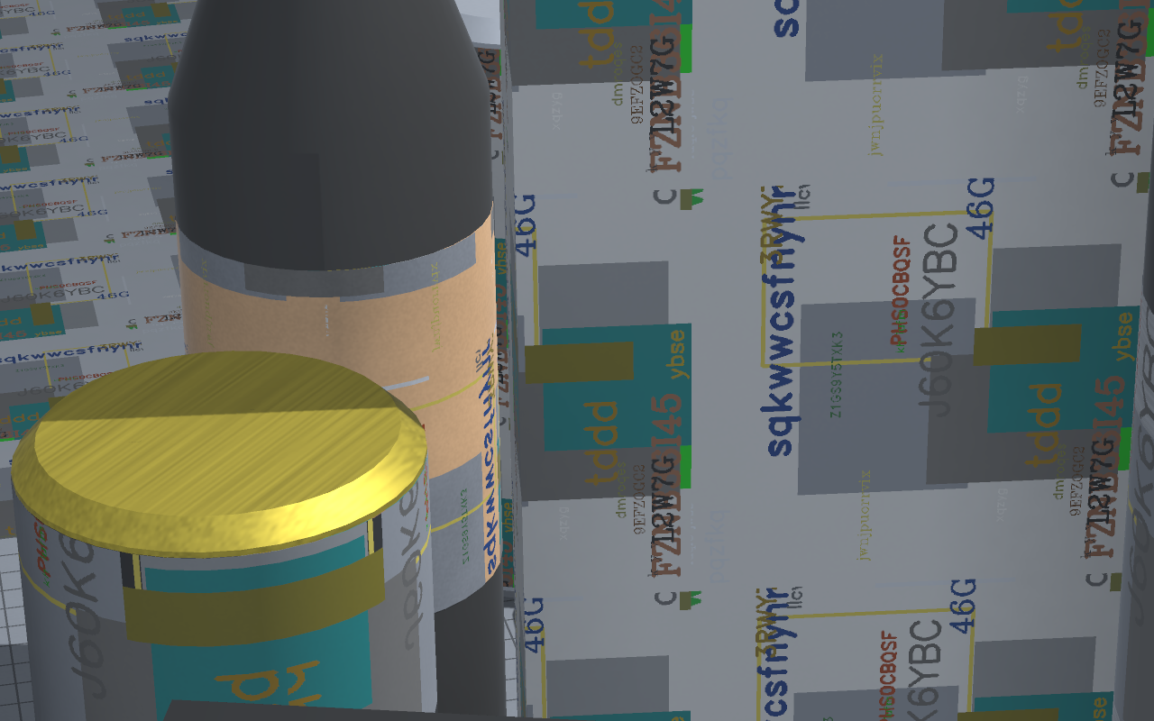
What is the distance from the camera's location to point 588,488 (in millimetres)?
547

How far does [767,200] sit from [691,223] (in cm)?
1.3

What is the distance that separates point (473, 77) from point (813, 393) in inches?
3.86

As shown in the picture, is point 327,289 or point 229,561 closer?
point 229,561

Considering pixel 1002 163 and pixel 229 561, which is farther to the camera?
pixel 1002 163

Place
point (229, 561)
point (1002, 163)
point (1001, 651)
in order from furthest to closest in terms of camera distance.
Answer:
point (1001, 651), point (1002, 163), point (229, 561)

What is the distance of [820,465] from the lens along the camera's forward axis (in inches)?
21.57

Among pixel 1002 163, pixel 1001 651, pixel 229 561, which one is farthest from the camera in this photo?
pixel 1001 651

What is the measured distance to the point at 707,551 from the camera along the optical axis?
55.4 centimetres

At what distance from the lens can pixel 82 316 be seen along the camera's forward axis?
2.795 meters

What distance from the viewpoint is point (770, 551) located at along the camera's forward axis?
0.554 metres

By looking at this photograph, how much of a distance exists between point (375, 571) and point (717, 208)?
8.3cm

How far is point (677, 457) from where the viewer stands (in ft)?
1.790

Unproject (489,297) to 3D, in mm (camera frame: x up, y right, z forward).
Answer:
(12, -17, 614)

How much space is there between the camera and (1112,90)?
0.522 m

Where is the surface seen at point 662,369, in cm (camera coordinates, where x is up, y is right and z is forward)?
(-0.2, 1.4, 53.8)

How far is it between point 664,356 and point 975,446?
56 millimetres

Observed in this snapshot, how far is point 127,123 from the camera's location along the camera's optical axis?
320.6 centimetres

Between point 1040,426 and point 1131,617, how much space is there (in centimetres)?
5.2

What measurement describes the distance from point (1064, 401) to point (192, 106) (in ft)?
0.545

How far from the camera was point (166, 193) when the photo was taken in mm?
3041

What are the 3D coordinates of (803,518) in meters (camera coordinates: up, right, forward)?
(-0.027, 0.039, 0.552)

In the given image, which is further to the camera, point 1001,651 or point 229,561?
point 1001,651
